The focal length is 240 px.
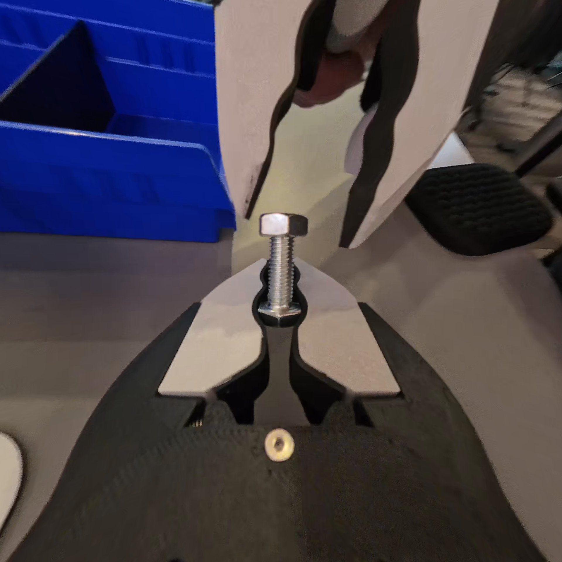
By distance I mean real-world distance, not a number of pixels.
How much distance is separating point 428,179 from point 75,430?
39.7 centimetres

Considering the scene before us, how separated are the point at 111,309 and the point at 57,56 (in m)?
0.21

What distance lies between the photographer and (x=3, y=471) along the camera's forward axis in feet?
0.42

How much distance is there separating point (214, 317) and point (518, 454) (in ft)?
0.79

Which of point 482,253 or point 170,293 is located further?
point 482,253

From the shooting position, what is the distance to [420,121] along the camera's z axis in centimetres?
7.6

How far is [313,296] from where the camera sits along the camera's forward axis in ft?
0.32

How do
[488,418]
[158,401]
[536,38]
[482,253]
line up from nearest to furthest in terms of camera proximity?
[158,401] < [488,418] < [482,253] < [536,38]

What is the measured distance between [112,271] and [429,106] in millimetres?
224

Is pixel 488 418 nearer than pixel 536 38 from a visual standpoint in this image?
Yes

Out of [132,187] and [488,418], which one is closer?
[132,187]

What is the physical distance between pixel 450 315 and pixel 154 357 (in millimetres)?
246

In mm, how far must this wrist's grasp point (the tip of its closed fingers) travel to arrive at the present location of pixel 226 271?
81

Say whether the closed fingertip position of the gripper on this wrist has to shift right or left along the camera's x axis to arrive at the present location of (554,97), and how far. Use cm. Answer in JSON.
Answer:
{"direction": "right", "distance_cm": 314.3}

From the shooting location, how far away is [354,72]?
119 millimetres

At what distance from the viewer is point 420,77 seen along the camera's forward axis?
7.3cm

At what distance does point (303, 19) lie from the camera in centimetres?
6.5

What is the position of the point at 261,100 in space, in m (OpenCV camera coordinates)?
(-0.006, -0.053, 0.070)

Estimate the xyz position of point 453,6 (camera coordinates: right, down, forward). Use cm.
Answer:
(5.0, -8.0, 6.9)

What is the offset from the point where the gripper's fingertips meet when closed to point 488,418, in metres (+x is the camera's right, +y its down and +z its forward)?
(0.158, 0.116, 0.037)

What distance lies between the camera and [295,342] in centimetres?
7.7

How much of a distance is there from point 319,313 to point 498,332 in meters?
0.23

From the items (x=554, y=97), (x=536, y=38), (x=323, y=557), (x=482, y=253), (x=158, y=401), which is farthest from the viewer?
(x=554, y=97)

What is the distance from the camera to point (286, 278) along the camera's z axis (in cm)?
8.8

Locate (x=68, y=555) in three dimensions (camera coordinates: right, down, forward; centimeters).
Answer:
(-3.3, 4.2, 3.6)

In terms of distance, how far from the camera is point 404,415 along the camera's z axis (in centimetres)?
5.8

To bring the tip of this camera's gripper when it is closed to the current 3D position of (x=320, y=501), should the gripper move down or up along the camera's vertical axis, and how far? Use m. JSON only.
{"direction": "down", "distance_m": 0.050}
